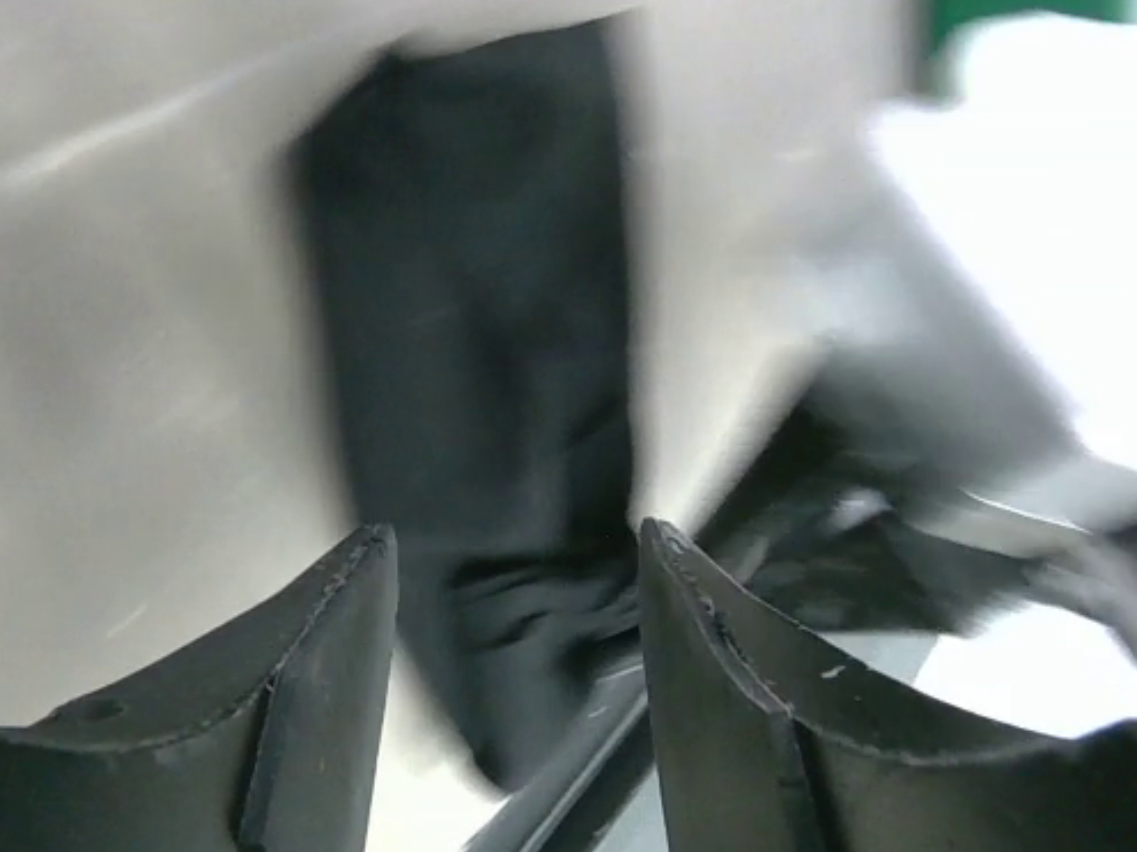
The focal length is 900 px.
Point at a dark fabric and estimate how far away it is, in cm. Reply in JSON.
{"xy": [458, 184], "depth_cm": 20.4}
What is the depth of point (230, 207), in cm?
16.9
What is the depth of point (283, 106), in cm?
17.5
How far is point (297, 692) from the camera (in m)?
0.085
